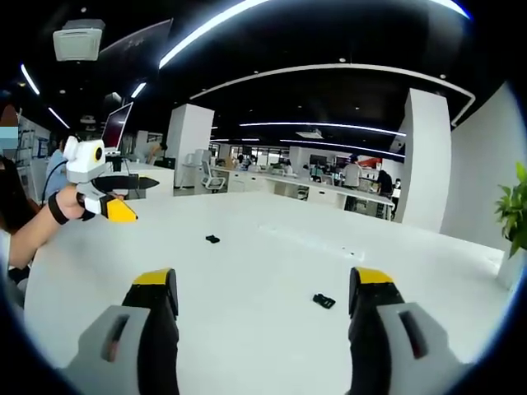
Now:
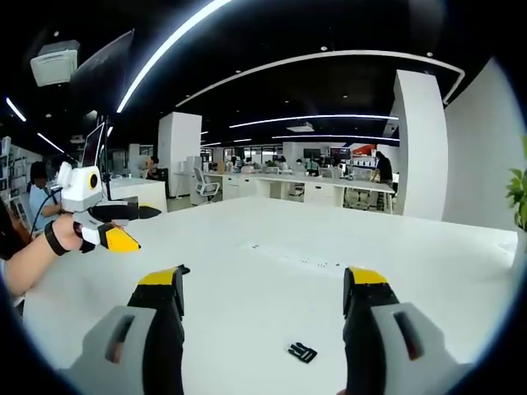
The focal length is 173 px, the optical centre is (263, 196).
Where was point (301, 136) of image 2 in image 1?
[309, 142]
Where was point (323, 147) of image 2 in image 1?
[329, 156]
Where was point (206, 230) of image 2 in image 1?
[226, 213]
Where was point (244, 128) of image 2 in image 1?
[254, 128]
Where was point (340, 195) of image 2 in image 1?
[342, 202]
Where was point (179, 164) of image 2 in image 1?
[187, 155]
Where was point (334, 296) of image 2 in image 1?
[344, 268]
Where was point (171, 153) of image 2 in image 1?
[180, 144]
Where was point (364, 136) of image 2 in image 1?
[371, 149]
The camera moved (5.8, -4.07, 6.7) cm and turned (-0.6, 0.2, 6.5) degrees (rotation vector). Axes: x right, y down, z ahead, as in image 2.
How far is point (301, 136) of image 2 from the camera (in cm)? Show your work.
In image 1: (309, 142)
Lens distortion: small
Without the rotation = (309, 142) rotated by (0.6, -0.2, -6.5) degrees = (302, 135)
Shift in x = 302 - 301 = 1 px, too small to triangulate
Depth ≈ 472.3 cm
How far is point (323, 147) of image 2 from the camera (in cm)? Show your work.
In image 1: (329, 156)
Lens distortion: too large to triangulate
Depth ≈ 479.3 cm
